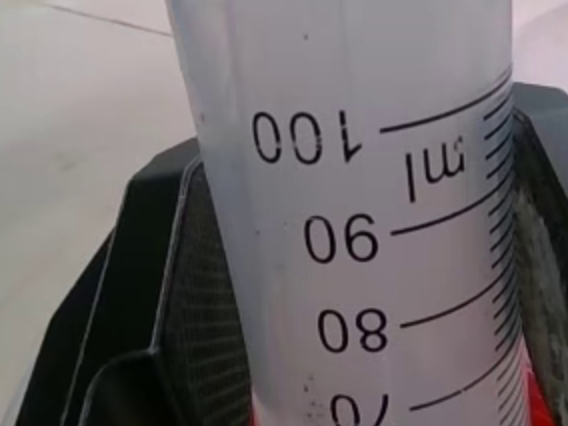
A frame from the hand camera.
* **the syringe at (x=351, y=127) distance from lens:** 68 millimeters
* **camera depth of the surface at (x=495, y=11):** 71 millimeters
* **the surface at (x=513, y=121) depth:** 80 millimeters
* **camera depth of the surface at (x=245, y=141):** 72 millimeters
* **the surface at (x=549, y=101) camera distance:** 83 millimeters
